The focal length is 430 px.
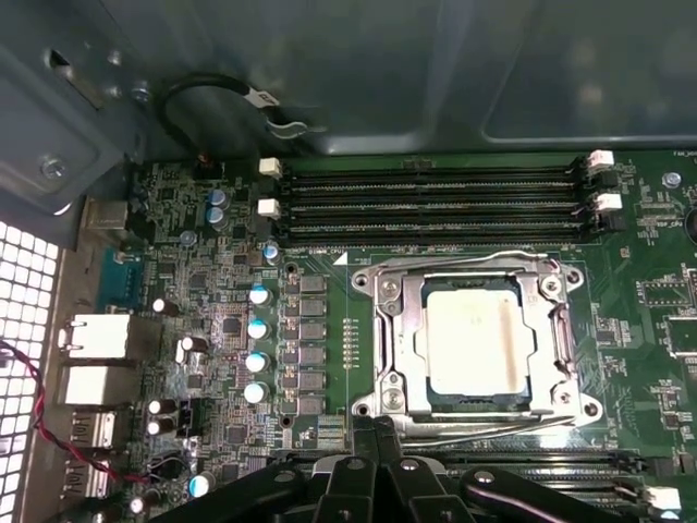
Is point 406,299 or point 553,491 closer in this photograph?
point 553,491

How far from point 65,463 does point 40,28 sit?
151 millimetres

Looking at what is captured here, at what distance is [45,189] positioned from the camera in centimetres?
14.4

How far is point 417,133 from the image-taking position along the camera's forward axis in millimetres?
198

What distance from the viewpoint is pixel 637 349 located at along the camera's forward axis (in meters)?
0.18

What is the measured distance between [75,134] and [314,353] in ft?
0.38

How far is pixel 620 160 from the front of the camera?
0.20 m

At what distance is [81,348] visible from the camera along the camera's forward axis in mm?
162

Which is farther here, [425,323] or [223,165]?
[223,165]

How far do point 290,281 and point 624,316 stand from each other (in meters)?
0.15

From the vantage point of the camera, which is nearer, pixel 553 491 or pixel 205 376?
pixel 553 491

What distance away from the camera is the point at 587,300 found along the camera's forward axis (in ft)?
0.62

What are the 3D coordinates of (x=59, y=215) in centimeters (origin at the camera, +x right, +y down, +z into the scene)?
(-11.2, -2.0, 16.5)

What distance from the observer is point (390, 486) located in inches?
4.09

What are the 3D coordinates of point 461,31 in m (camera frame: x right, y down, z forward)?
(0.037, -0.077, 0.139)

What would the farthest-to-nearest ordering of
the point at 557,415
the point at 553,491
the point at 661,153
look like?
the point at 661,153
the point at 557,415
the point at 553,491

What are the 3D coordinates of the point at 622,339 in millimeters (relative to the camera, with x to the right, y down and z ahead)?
(118, 31, 183)

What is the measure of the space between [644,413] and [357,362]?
120 millimetres

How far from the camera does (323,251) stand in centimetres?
20.0

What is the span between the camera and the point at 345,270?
0.20 m

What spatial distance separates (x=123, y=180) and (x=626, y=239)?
239 millimetres

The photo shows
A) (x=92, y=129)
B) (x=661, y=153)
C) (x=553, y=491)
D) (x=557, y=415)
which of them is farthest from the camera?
(x=661, y=153)

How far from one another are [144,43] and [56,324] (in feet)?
0.35
